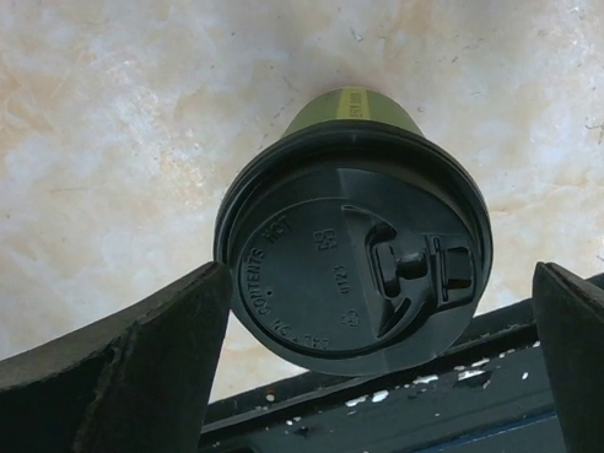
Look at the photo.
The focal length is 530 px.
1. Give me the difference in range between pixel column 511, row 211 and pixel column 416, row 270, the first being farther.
About 11.7 centimetres
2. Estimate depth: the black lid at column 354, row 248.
About 15.8 centimetres
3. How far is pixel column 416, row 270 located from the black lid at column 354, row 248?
About 2.0 centimetres
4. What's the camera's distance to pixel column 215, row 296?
About 14.2 centimetres
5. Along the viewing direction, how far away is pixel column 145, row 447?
About 10.4 centimetres
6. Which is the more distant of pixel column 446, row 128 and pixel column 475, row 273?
Pixel column 446, row 128
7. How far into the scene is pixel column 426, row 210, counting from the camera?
About 14.9 centimetres
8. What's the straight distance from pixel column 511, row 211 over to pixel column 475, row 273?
About 13.6 centimetres
